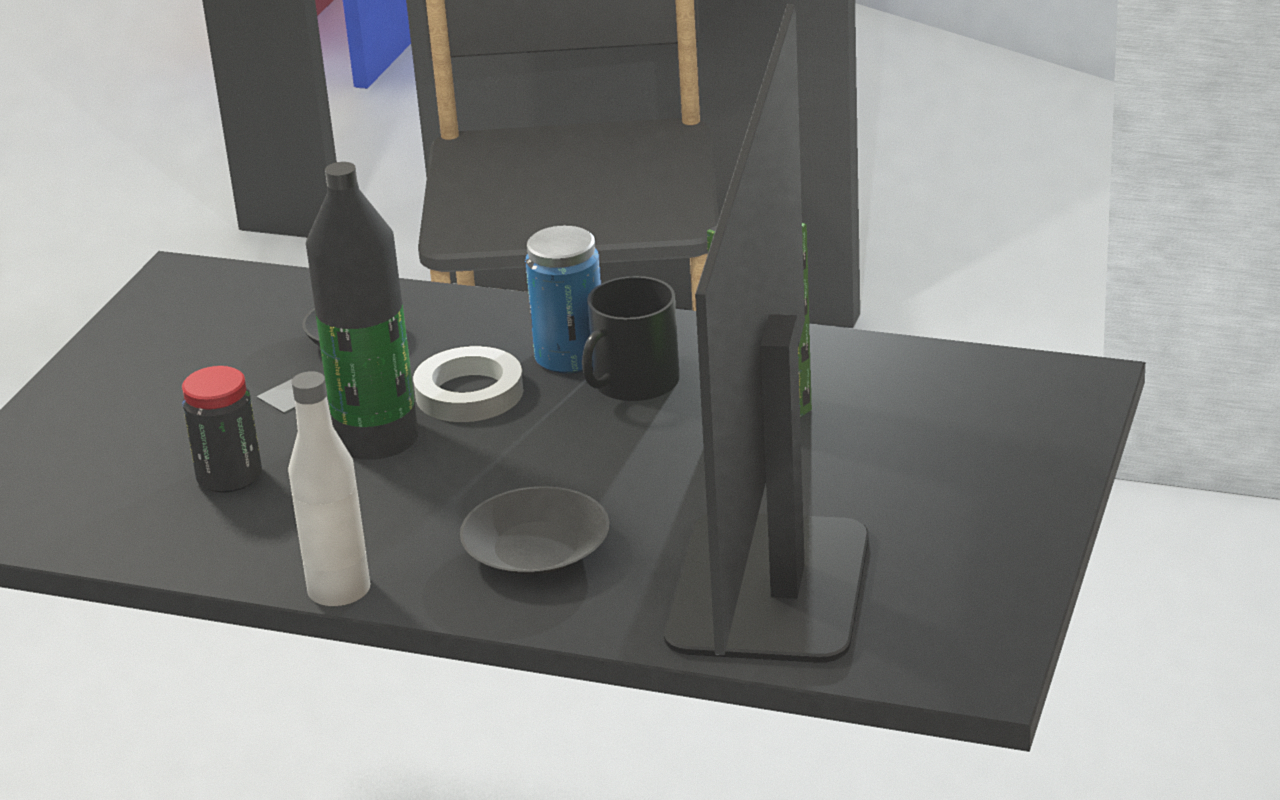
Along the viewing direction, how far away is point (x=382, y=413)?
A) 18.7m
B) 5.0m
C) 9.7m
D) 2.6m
D)
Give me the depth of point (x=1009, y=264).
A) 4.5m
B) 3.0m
A)
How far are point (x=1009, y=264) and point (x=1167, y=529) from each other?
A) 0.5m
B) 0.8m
B)
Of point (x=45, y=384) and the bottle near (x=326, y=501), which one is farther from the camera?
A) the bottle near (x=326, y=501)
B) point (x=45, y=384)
B)
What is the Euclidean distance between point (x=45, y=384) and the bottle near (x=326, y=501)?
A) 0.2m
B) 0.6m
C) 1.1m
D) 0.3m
B)
